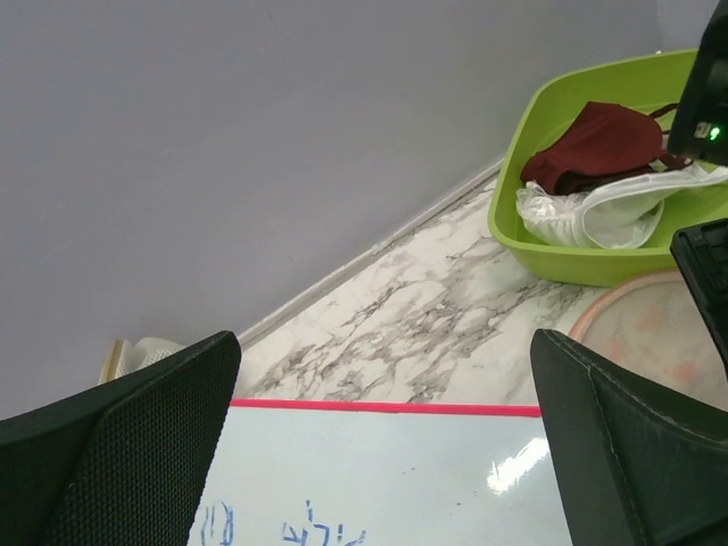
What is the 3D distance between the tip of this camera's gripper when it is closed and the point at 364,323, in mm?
478

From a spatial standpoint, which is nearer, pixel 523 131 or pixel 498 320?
pixel 498 320

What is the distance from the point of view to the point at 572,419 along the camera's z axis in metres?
0.111

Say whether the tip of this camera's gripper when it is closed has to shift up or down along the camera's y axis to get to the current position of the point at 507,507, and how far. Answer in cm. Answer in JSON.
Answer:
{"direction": "down", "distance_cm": 11.2}

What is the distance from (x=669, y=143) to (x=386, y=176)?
0.511 m

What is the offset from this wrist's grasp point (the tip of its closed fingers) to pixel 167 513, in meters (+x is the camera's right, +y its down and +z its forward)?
(-0.048, 0.031, -0.040)

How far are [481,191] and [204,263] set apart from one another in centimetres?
39.5

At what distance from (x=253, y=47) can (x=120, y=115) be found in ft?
0.518

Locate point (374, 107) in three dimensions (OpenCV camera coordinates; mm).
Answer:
(15, -213, 638)

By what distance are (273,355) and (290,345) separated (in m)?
0.026

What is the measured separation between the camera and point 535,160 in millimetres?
585

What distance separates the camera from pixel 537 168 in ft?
1.910

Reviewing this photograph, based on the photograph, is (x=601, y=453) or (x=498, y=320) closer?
(x=601, y=453)

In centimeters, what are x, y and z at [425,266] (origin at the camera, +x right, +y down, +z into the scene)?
(8.3, -0.8, 64.9)

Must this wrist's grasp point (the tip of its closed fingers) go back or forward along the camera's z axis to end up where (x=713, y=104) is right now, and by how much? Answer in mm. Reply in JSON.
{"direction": "forward", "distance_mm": 22}

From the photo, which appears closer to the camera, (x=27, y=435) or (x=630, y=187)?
(x=27, y=435)

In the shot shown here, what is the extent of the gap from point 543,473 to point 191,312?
1.748 feet

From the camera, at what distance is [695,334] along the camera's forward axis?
16.76 inches

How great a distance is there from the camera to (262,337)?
696mm

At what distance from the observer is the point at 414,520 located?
292mm

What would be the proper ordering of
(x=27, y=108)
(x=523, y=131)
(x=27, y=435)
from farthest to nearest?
(x=523, y=131), (x=27, y=108), (x=27, y=435)

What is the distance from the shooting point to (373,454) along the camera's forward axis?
315 millimetres

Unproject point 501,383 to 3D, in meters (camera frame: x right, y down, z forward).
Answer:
(0.138, 0.111, 0.483)

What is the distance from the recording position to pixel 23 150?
0.525m

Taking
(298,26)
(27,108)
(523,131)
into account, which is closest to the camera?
(27,108)

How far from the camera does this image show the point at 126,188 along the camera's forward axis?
0.576 meters

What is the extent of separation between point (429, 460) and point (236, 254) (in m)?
0.442
